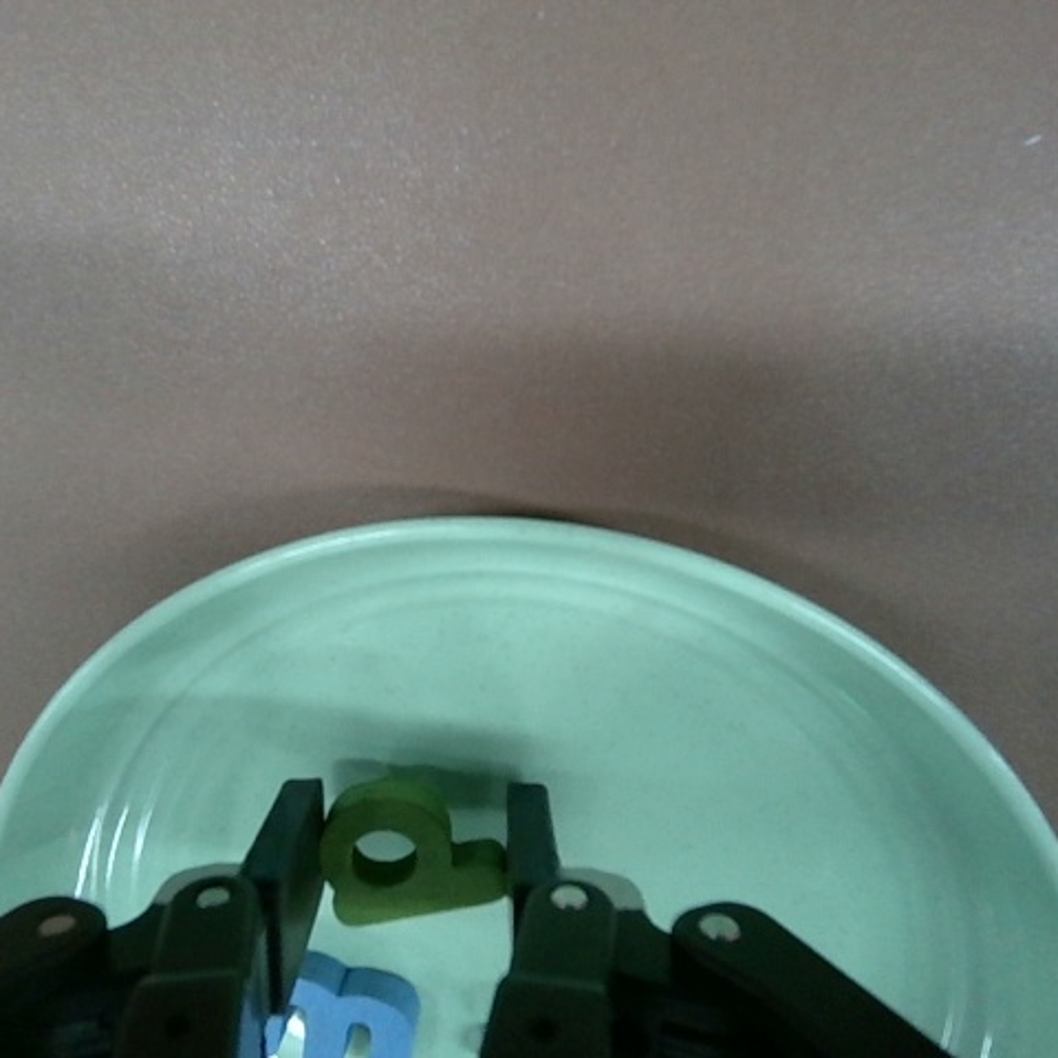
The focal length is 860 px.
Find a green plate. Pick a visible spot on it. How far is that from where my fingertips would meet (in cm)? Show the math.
Where the fingertips would meet: pixel (411, 861), depth ≈ 16.4 cm
Green plate: pixel (730, 748), depth ≈ 15.6 cm
Forward = object depth − fingertip depth = 15.6 − 16.4 = -0.8 cm
Right of the fingertips ≈ 5.9 cm
Down from the fingertips ≈ -2.4 cm
Total distance = √(forward² + right² + down²) = √((-0.8)² + 5.9² + (-2.4)²) = 6.4 cm
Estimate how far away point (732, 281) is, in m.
0.141
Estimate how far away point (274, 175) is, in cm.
14.6
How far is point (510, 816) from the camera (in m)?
0.147
